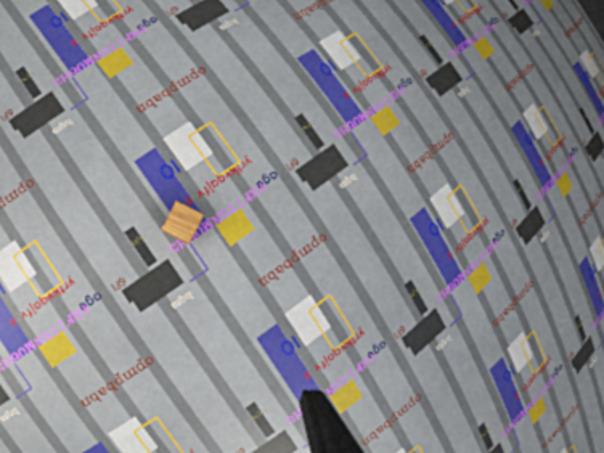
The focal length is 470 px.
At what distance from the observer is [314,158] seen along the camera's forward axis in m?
0.38

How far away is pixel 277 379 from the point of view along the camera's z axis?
1.153ft

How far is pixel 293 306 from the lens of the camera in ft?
1.18

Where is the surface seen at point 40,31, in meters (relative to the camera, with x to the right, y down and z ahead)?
(-0.203, -0.167, 0.323)

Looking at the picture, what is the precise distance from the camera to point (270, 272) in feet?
1.18

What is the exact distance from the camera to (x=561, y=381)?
0.45m

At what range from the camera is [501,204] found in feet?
1.43

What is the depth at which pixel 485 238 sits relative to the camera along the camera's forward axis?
424 mm

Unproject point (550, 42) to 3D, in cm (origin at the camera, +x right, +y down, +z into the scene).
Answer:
(31.1, -21.2, 49.3)

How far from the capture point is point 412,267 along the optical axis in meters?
0.40

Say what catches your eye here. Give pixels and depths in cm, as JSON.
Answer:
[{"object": "block", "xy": [182, 222], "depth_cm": 32.0}]
